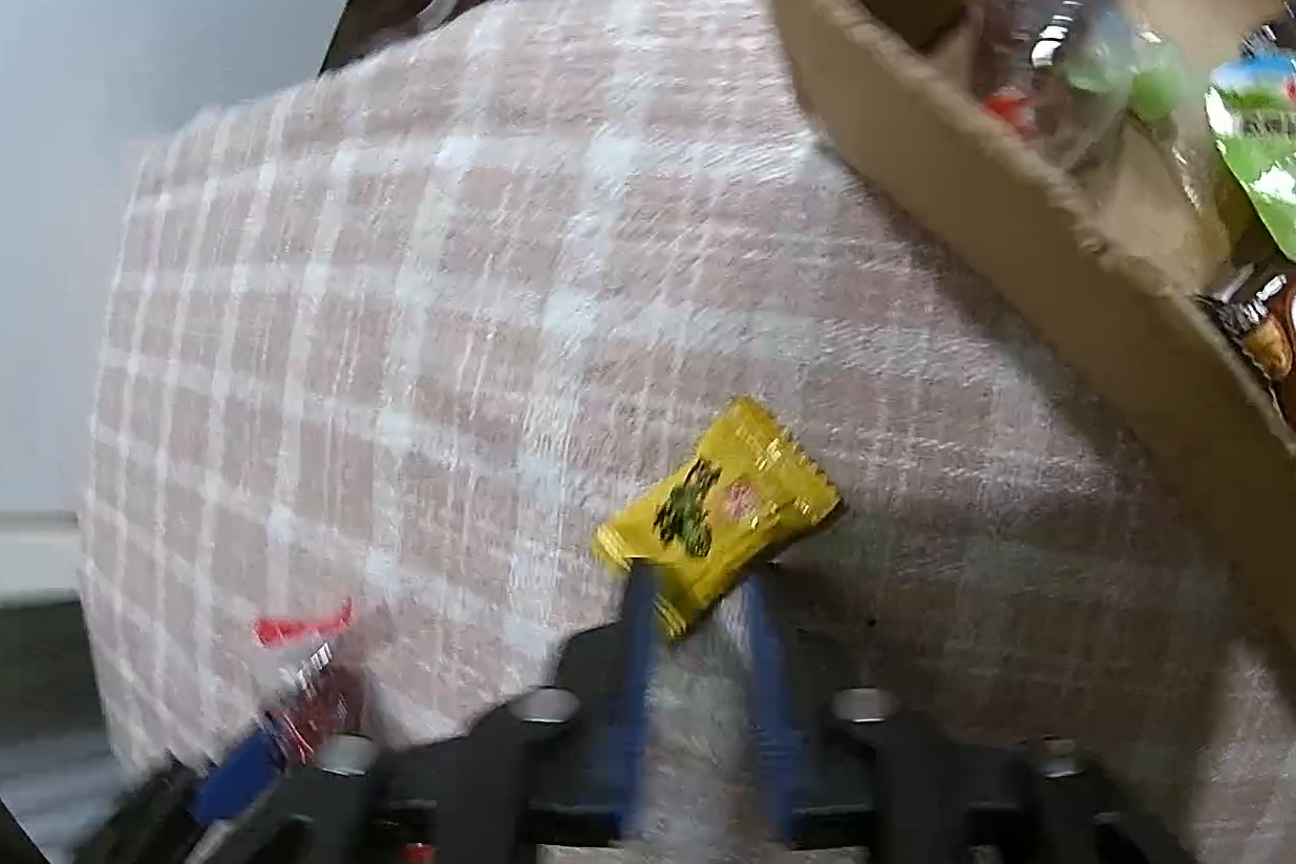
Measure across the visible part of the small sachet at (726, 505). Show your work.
Physical span ≈ 3.4 cm
Edges: (655, 565), (800, 445)
Span in pixels = sqrt((800 - 655)^2 + (565 - 445)^2) = 188 px
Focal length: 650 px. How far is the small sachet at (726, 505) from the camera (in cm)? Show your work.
Depth = focal length * physical span / span in pixels = 650 * 3.4 / 188 = 11.8 cm
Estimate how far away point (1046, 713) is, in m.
0.096
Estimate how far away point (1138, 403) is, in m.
0.076
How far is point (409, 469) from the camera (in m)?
0.143
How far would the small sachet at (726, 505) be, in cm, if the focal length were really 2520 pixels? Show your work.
Depth = focal length * physical span / span in pixels = 2520 * 3.4 / 188 = 45.6 cm
